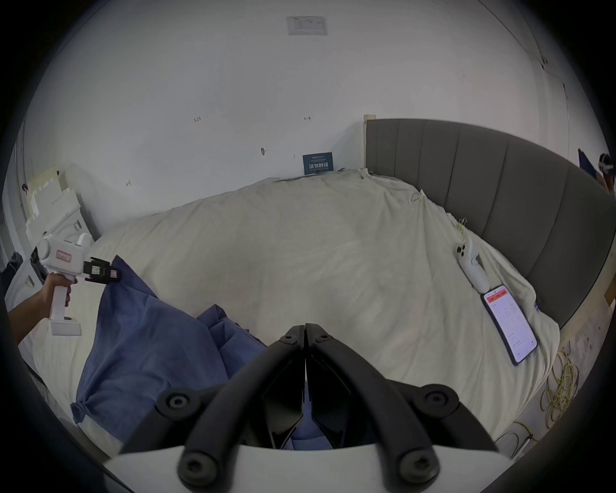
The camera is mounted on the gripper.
Comparing how far point x=225, y=267 and point x=279, y=330 are from the camera, the farther is point x=225, y=267.
Between point x=291, y=287 and point x=394, y=236, the one that lies farther from the camera is point x=394, y=236.
A string stretched from point x=394, y=236 to point x=233, y=294 would measure 37.8 cm.
Point x=233, y=294 appears at a camera distance of 32.8 cm.
The camera is separated from point x=347, y=281 by 32.7 cm.
The camera sees point x=246, y=339 at a depth of 21.6 cm.
Measured point to point, point x=225, y=267 and point x=347, y=281 are 27.0 cm apart.
